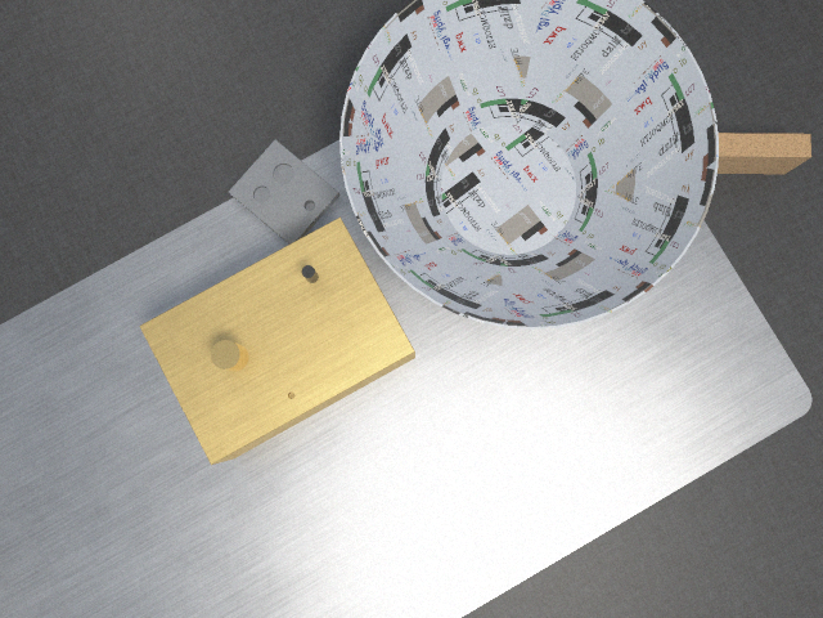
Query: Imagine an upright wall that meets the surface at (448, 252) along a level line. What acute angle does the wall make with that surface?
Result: around 32°
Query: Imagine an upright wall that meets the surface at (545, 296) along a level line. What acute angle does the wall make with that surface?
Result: around 30°
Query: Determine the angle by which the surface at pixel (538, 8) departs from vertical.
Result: around 29°
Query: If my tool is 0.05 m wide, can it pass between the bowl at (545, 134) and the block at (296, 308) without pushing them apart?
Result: no
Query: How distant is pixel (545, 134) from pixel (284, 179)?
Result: around 0.21 m
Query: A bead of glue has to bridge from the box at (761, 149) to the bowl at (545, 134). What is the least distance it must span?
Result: around 0.06 m
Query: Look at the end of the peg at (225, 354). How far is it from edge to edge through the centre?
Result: around 0.02 m
